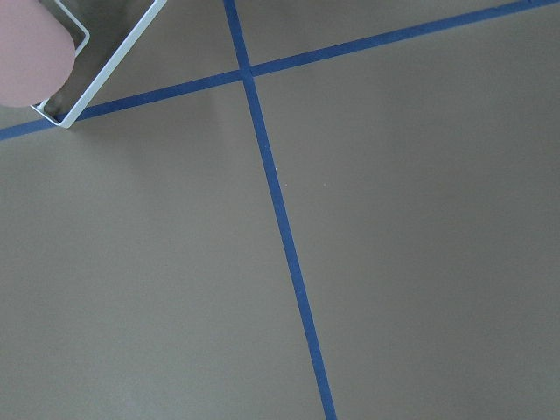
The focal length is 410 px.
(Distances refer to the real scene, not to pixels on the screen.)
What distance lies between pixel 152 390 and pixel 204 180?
0.656 ft

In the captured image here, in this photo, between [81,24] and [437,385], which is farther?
[437,385]

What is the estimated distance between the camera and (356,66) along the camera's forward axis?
0.37 meters

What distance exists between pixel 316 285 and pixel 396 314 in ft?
0.26

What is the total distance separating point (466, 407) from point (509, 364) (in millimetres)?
57

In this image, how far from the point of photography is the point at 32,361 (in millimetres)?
374

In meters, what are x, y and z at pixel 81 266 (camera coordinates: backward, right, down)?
(-0.371, -0.181, 0.049)

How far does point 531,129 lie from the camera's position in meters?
0.37

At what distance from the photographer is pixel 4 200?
0.37m

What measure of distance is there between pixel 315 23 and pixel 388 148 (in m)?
0.13

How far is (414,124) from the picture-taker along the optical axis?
1.210 ft

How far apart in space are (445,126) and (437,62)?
0.190 feet

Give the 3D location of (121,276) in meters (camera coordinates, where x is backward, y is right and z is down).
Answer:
(-0.372, -0.145, 0.059)

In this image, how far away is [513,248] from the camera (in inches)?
14.72

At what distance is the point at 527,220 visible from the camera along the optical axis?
0.37 metres

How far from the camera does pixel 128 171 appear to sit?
0.37m

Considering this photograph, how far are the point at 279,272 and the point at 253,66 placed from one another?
188 millimetres

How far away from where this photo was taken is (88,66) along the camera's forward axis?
36.3 cm

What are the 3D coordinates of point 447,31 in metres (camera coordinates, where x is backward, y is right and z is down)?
(-0.366, 0.150, -0.163)
